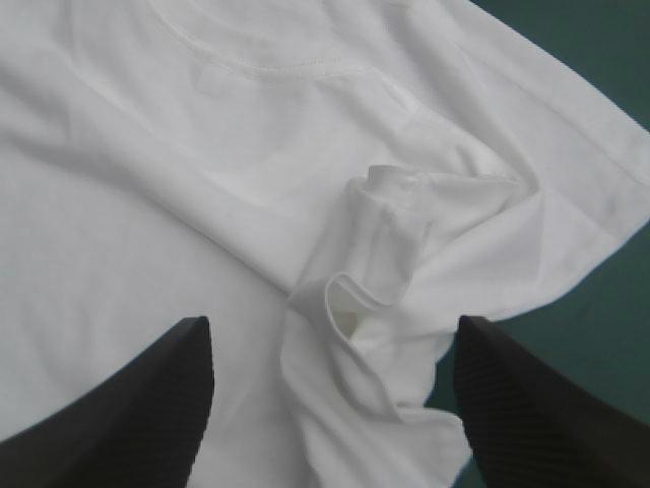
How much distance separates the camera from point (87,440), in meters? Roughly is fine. around 0.07 meters
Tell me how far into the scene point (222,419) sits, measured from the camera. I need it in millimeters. around 258 millimeters
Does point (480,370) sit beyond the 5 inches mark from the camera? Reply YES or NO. NO
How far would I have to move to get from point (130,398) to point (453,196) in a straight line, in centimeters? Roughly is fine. around 20 centimeters
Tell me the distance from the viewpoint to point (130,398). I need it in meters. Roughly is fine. around 0.08 meters
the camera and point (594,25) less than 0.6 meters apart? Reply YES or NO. YES
